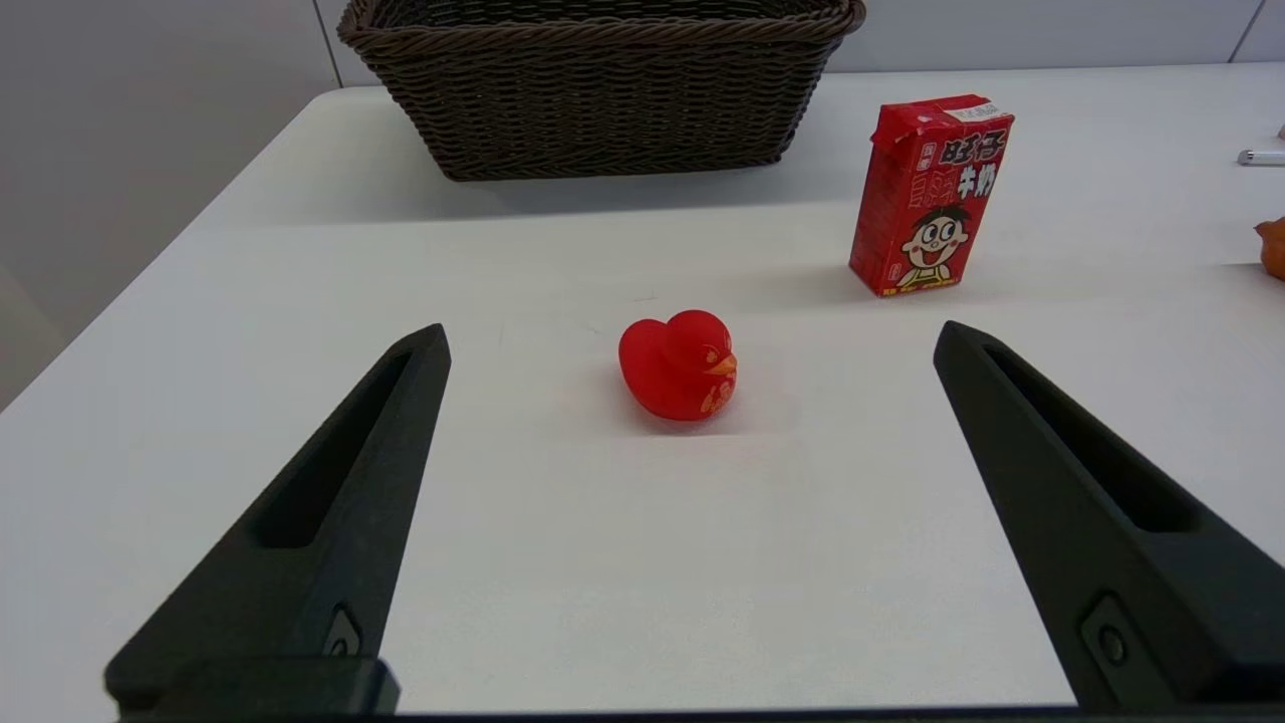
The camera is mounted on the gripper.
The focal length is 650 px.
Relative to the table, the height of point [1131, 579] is 123 mm.
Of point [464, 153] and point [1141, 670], point [1141, 670] is higher.
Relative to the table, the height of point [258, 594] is 129 mm.
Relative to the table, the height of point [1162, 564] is 127 mm.
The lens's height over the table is 189 mm.
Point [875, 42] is 26 mm above the table.
